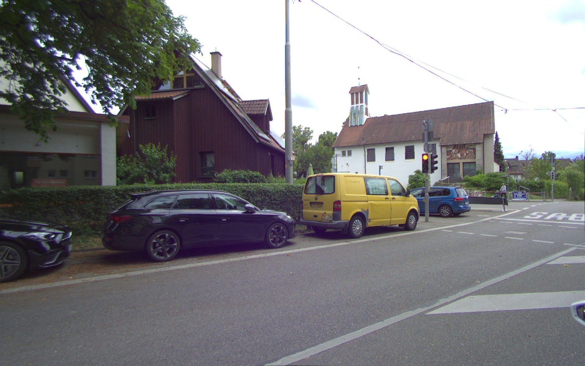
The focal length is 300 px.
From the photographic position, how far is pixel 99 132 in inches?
471

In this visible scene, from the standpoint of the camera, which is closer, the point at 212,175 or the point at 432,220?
the point at 432,220

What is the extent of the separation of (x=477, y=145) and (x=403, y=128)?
12194 millimetres

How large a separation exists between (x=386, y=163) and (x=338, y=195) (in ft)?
148

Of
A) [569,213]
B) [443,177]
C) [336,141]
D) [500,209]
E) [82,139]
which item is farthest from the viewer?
[336,141]

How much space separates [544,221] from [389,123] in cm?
4394

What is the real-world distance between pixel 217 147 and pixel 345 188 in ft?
31.2

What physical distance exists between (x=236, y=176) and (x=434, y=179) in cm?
3585

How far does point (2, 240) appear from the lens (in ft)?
15.4

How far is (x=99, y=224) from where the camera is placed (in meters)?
7.90

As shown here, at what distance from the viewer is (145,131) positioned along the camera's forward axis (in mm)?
15656

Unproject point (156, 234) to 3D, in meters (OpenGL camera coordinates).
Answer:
(-2.77, -0.95, -6.03)

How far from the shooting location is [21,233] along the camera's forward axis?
490 cm

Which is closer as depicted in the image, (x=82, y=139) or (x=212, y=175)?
(x=82, y=139)

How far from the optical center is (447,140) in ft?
146

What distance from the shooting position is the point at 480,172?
1531 inches

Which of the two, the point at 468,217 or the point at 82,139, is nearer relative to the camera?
the point at 82,139

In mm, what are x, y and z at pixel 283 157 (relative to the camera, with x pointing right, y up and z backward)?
(-467, 1133, -12982)

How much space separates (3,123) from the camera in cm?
1077

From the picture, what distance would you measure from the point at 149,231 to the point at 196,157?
11.1 m

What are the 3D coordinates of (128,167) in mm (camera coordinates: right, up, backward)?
(-7923, 804, -14274)

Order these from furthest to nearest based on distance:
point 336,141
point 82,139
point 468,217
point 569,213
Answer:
1. point 336,141
2. point 569,213
3. point 468,217
4. point 82,139

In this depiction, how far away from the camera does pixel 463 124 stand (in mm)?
45964
